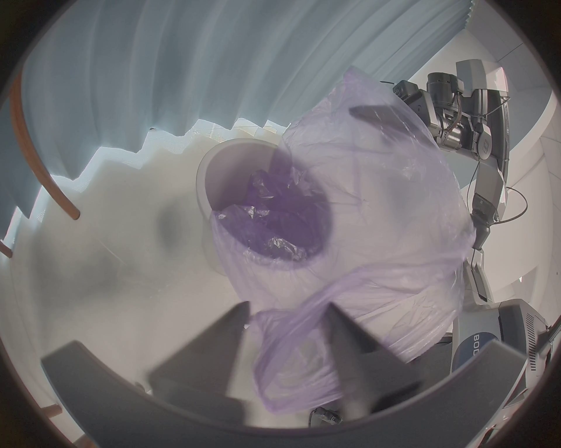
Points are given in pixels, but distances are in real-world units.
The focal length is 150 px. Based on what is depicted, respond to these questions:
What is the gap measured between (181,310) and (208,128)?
2.175ft

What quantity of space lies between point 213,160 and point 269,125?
75.6 centimetres

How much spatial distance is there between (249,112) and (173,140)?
372mm

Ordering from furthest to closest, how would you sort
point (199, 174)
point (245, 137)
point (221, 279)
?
point (245, 137) → point (221, 279) → point (199, 174)

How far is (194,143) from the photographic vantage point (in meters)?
0.473

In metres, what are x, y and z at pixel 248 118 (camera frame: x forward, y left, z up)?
(0.638, 0.155, 0.520)

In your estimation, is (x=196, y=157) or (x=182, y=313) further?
(x=196, y=157)

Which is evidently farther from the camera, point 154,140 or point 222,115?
point 222,115

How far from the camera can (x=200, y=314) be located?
0.276 meters

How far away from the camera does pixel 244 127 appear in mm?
659

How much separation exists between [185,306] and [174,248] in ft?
0.446

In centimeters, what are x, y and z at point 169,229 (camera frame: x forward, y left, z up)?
(32.1, 27.2, -1.1)

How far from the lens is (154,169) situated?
35.6 cm

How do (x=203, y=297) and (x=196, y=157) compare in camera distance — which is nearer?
(x=203, y=297)

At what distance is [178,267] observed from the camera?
0.297 meters

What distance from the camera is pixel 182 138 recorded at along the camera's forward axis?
0.453 meters

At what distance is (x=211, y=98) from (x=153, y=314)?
0.679 metres

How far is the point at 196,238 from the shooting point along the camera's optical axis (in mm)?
349

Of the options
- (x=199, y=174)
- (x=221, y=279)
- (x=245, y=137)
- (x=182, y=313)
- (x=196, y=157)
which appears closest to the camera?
(x=199, y=174)

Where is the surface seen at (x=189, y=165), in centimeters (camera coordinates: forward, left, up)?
(42.6, 29.3, 19.2)

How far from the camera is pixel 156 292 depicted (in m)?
0.250

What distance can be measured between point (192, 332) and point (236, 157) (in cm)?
36.2

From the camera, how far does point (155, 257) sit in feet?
0.911
